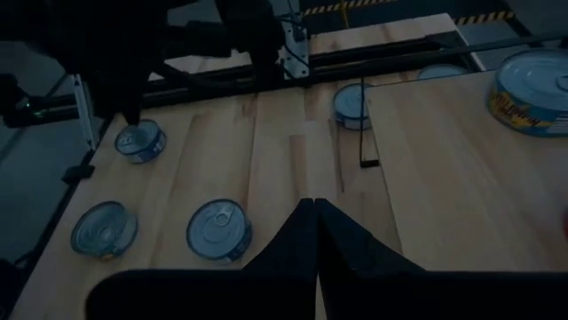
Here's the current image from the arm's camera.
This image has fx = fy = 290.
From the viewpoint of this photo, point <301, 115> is 535 mm away.
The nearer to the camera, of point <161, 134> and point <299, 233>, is point <299, 233>.
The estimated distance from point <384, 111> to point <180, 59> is 604 mm.
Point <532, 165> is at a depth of 239 mm.
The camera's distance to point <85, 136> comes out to 579 mm.
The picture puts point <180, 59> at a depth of 734 mm.
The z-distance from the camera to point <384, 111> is 306 mm.
